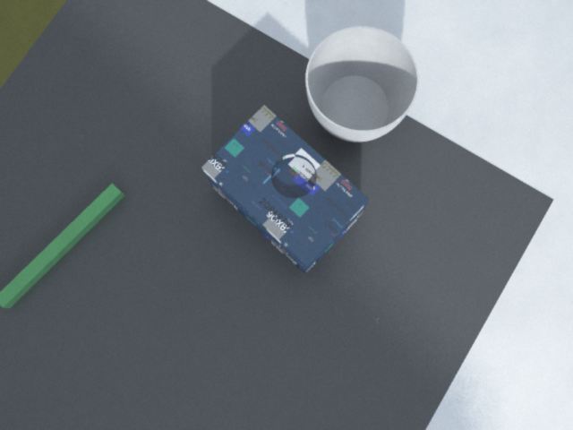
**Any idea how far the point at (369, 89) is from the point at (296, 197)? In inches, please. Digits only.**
4.2

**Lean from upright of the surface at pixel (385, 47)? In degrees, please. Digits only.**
6

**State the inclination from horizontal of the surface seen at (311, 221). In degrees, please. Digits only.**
0

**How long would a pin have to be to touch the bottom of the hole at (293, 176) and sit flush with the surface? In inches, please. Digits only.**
0.2

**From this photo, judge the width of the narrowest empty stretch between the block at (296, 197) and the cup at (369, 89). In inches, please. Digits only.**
0.7

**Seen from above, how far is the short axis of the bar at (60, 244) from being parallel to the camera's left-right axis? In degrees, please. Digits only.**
48

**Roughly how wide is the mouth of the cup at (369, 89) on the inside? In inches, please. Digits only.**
2.6

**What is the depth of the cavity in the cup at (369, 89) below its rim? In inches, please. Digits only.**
1.9

